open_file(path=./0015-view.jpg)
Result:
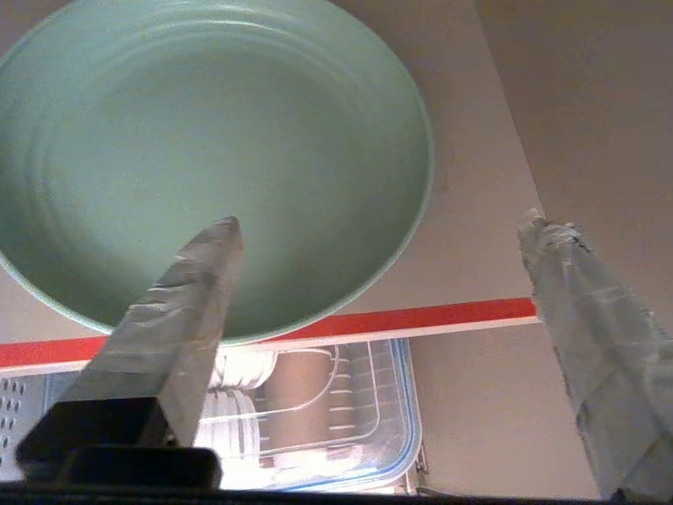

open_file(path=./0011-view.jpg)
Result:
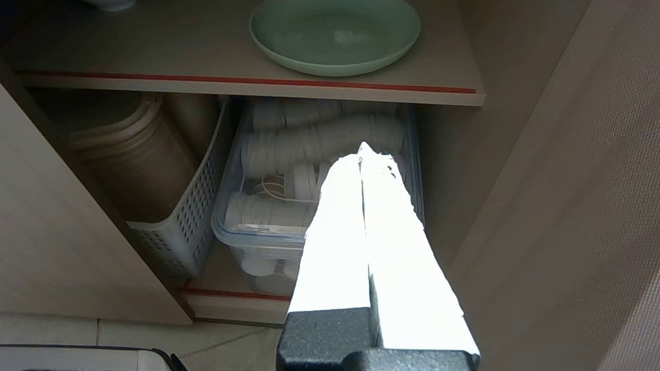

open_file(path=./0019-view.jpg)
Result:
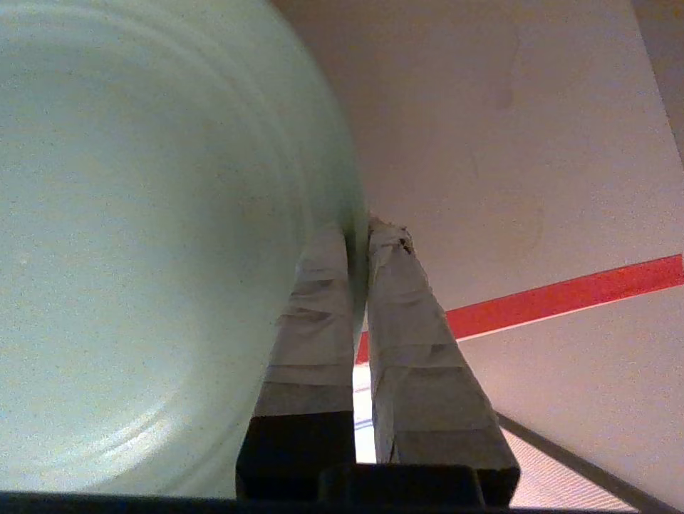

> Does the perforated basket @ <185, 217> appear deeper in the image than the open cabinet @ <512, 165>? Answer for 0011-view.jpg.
yes
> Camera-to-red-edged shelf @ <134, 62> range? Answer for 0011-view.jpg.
Its depth is about 43cm.
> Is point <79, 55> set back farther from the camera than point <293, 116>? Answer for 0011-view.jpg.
no
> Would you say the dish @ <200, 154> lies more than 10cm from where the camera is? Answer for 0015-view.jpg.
yes
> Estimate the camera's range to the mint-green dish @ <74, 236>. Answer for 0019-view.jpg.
It's 14cm away.
